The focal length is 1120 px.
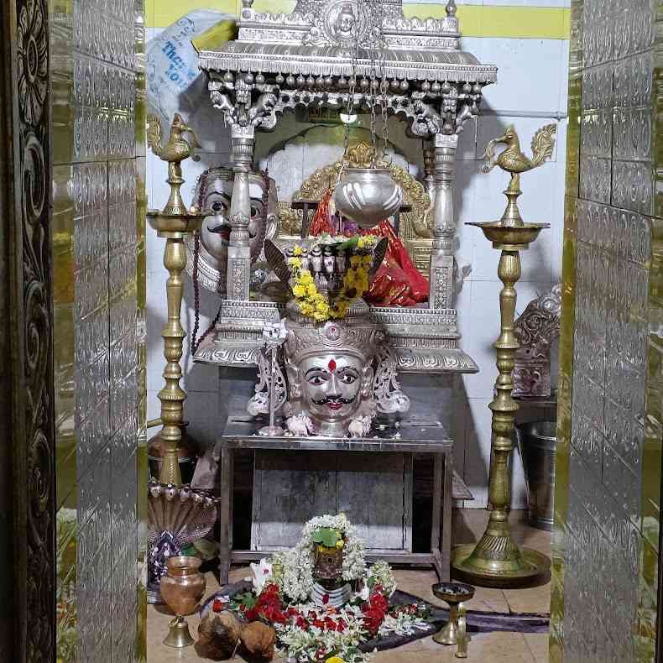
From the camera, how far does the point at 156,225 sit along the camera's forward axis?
5.74 metres

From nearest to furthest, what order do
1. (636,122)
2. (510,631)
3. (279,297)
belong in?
(636,122), (510,631), (279,297)

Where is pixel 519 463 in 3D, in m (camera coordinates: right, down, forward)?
(1.17, 0.83, 7.03)

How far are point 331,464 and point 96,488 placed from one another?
3409mm

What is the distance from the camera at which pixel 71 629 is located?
214 centimetres

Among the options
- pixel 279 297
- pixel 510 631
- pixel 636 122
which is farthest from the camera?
pixel 279 297

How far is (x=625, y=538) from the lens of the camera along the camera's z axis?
222 cm

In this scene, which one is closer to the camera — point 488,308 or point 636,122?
point 636,122

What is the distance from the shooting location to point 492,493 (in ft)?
18.7

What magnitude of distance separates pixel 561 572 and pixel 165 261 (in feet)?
11.3

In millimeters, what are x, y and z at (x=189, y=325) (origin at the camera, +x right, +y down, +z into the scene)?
(-886, -39, 7000)

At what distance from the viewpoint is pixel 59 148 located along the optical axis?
6.29ft

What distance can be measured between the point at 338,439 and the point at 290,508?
549mm

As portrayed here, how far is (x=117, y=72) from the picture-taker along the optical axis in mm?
2516

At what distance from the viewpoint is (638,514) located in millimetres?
2121

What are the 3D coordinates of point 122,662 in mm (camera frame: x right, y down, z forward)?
(-511, 809, 2746)

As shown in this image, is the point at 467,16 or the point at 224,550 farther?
the point at 467,16

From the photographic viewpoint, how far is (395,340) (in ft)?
19.4

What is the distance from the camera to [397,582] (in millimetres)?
5648

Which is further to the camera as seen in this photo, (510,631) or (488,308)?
(488,308)

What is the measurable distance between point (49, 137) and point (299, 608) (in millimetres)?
3405

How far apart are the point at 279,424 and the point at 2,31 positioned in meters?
4.05

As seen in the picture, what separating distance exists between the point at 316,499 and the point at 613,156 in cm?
366
